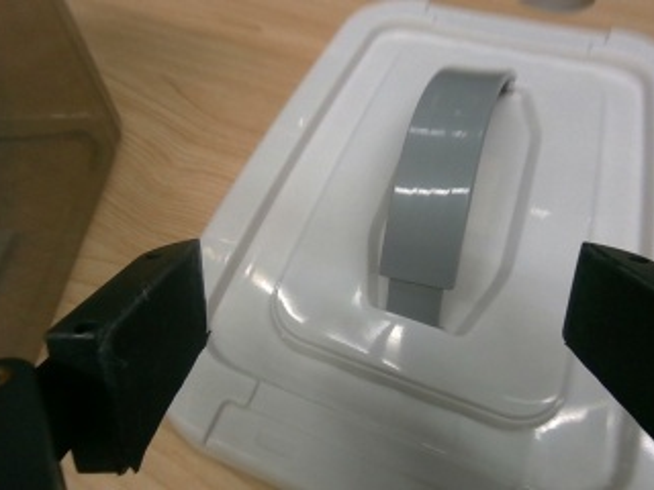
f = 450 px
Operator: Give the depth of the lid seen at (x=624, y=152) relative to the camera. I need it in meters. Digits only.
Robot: 0.189
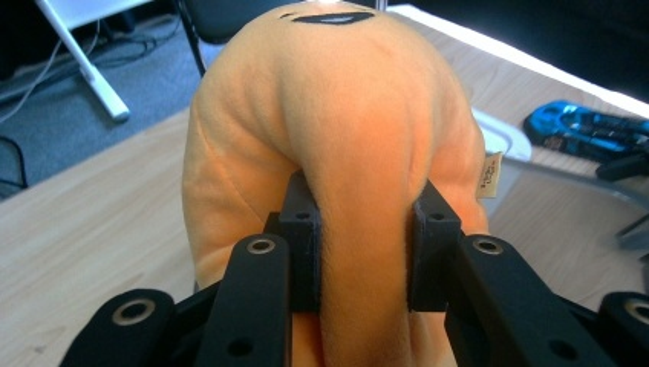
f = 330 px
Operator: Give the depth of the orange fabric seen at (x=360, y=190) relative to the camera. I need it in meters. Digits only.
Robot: 0.078
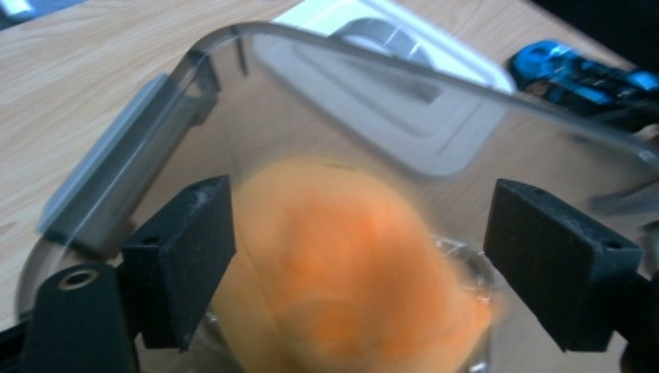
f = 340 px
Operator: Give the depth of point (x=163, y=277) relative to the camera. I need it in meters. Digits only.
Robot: 0.067
